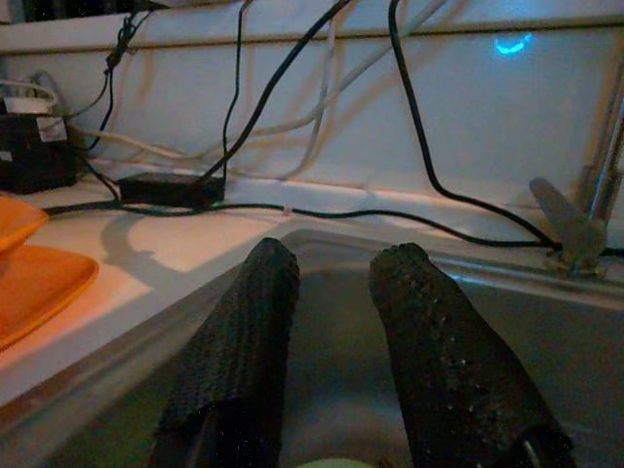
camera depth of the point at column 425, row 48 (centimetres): 36.4
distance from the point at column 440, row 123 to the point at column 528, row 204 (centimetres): 11.4
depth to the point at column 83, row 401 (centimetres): 19.3
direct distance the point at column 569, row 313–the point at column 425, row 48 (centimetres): 26.1
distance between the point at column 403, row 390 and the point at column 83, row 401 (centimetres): 18.4
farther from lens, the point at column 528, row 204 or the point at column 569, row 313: point at column 528, row 204
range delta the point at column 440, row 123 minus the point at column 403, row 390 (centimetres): 30.5
